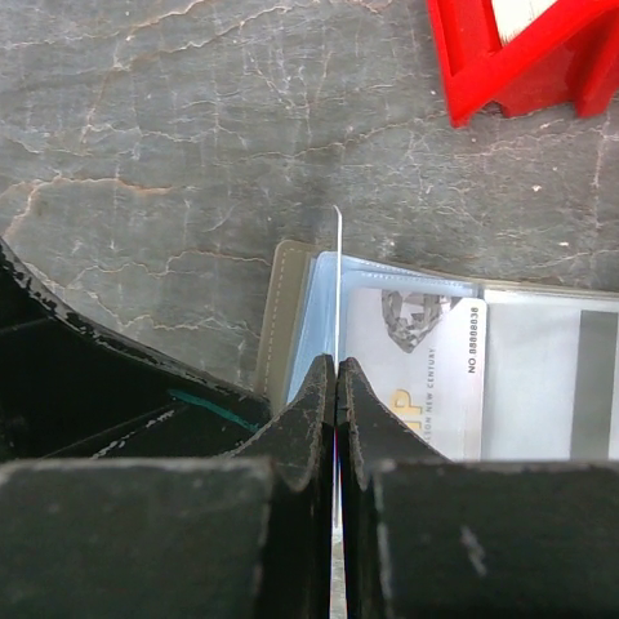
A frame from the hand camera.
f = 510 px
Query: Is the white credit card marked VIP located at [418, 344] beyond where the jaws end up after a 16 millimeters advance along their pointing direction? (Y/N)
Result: Y
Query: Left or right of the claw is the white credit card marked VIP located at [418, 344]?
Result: right
